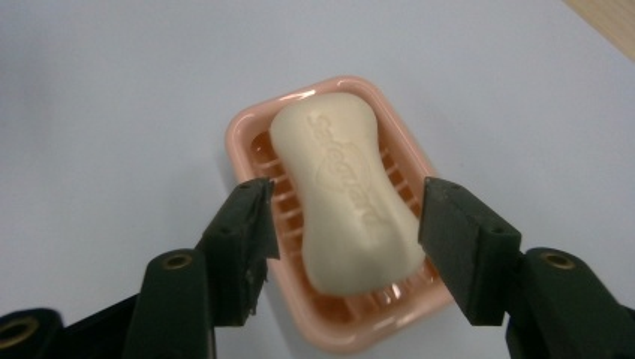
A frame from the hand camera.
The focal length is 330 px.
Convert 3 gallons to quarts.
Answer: 12 quarts
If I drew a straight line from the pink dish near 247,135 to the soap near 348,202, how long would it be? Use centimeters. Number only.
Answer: 6
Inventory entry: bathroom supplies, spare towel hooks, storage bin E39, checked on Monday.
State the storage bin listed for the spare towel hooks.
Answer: The spare towel hooks are listed in storage bin E39.
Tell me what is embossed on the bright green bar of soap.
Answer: The bar of soap is cream-coloured, not bright green, and it has raised lettering that is hard to read.
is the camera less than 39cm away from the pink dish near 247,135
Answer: Yes
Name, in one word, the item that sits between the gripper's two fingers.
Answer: Soap
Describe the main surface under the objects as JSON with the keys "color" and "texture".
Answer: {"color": "white", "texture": "smooth"}
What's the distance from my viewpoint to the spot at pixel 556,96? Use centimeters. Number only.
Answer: 21
